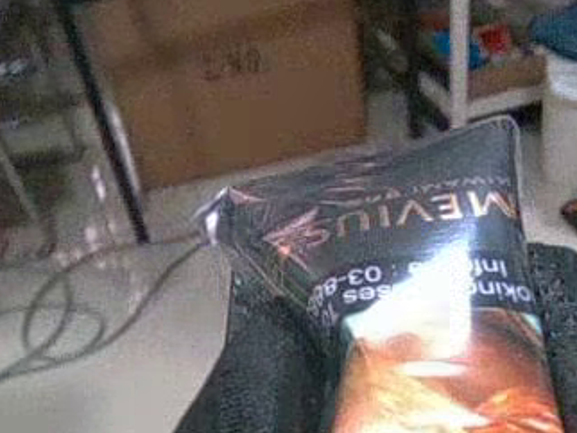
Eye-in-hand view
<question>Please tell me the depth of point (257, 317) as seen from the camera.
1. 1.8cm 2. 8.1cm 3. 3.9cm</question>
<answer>2</answer>
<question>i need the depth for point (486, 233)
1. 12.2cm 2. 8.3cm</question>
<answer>2</answer>
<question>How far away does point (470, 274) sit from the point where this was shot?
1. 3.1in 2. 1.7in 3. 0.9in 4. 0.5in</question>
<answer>1</answer>
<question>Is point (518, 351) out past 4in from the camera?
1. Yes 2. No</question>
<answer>2</answer>
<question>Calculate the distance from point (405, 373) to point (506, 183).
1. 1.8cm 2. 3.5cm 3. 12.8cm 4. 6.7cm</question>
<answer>2</answer>
